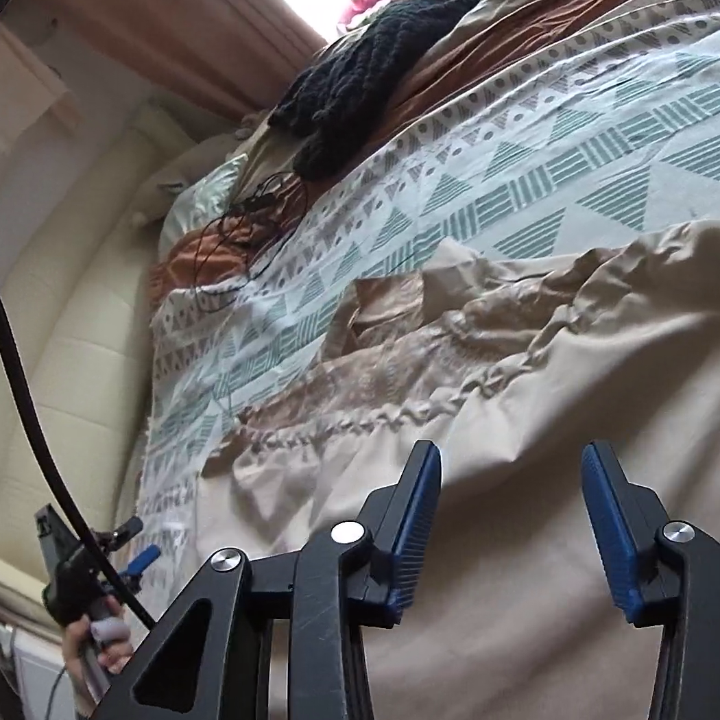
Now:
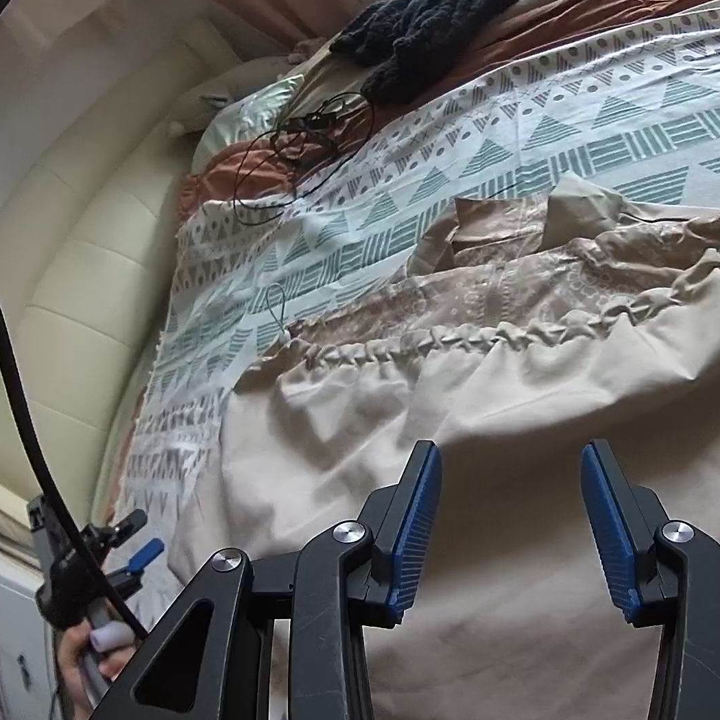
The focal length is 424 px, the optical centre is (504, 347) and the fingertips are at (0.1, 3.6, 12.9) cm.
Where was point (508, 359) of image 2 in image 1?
[385, 441]
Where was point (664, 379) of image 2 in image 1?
[501, 457]
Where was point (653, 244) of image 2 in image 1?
[512, 308]
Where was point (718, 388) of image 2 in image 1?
[555, 461]
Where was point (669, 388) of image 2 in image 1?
[506, 466]
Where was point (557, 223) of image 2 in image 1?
[431, 297]
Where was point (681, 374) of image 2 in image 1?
[517, 450]
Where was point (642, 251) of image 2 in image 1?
[503, 316]
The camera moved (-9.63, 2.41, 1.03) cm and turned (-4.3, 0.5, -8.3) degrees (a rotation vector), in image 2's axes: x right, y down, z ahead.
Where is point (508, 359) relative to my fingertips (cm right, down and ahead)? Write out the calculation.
Same point in image 1: (385, 441)
Lens distortion: small
Without the rotation = (385, 441) rotated by (4.3, -0.5, 8.3) degrees = (373, 390)
Parallax in x = 373 − 508 = -135 px
Pixels from centre = 373 − 504 = -131 px
Depth = (focal length × move right − pixels from centre × move ahead) / parallax = (424 × (-9.63) − (-131) × 1.03) / (-135) = (-4083.12 − (-134.93)) / (-135) = -3948.19 / (-135) = 29.2 cm
Right of the camera = (x − centre x) × depth / focal length = (508 − 504) × 29.2 / 424 = 0.3 cm
Down from the camera = (y − centre y) × depth / focal length = (359 − 347) × 29.2 / 424 = 0.8 cm
Offset = (right, down, depth) − fingertips = (0.3, 0.8, 29.2) − (0.1, 3.6, 12.9) = (0.2, -2.8, 16.3) cm
Between the fingers? no
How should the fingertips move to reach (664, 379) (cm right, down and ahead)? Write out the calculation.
Same point in image 1: (501, 457)
Lens distortion: small
Without the rotation = (501, 457) rotated by (4.3, -0.5, 8.3) degrees = (484, 422)
Parallax in x = 484 − 664 = -180 px
Pixels from centre = 484 − 504 = -20 px
Depth = (focal length × move right − pixels from centre × move ahead) / parallax = (424 × (-9.63) − (-20) × 1.03) / (-180) = (-4083.12 − (-20.6)) / (-180) = -4062.52 / (-180) = 22.6 cm
Right of the camera ≈ 8.9 cm
Down from the camera ≈ 1.8 cm
Offset = (right, down, depth) − fingertips = (8.9, 1.8, 22.6) − (0.1, 3.6, 12.9) = (8.8, -1.8, 9.7) cm
Between the fingers? no
